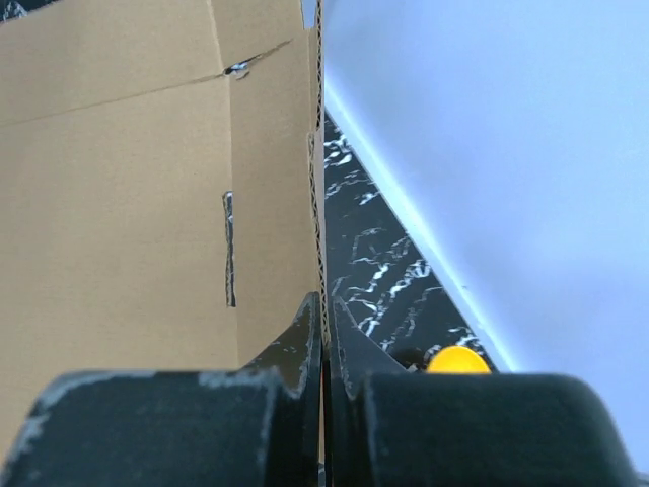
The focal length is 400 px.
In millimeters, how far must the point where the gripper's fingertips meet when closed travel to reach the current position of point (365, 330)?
389

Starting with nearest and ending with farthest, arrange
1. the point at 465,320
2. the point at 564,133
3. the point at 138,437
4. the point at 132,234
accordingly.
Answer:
the point at 138,437, the point at 132,234, the point at 564,133, the point at 465,320

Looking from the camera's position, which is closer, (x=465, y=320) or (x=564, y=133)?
(x=564, y=133)

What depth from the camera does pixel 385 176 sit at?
0.603 m

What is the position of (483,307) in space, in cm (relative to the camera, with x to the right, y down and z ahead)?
(24.3, 9.4, 62.2)

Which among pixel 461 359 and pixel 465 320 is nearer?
pixel 461 359

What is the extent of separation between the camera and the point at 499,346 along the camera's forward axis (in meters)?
0.632

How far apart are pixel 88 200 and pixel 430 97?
1.316 ft

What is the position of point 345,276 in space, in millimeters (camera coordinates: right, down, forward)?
(22, 38, 530)

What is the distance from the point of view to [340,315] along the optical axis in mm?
116

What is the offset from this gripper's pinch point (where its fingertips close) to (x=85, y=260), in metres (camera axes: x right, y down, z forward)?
(-0.159, -0.011, 0.112)

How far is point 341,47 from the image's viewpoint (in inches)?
21.55

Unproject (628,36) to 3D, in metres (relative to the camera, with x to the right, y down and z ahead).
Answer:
(0.254, -0.180, 0.334)

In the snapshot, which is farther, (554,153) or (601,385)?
(601,385)

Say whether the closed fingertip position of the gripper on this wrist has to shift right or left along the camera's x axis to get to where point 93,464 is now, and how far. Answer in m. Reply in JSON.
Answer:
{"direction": "left", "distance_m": 0.016}

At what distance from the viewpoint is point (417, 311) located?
22.54 inches

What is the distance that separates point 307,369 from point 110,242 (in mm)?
224

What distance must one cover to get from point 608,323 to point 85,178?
1.882 feet

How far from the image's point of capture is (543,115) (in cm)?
41.4

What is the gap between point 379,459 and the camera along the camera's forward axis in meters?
0.030

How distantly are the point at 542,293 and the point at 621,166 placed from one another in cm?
20.2

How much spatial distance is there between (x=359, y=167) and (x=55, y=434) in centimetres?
57.7

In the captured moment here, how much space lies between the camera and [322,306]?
126 millimetres

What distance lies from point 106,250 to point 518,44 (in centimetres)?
41.6

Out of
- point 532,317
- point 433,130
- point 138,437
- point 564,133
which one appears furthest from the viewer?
point 532,317

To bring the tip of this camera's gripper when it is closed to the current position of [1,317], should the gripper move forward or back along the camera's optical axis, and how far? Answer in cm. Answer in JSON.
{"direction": "forward", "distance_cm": 14.1}

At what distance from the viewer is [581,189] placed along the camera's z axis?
42.6cm
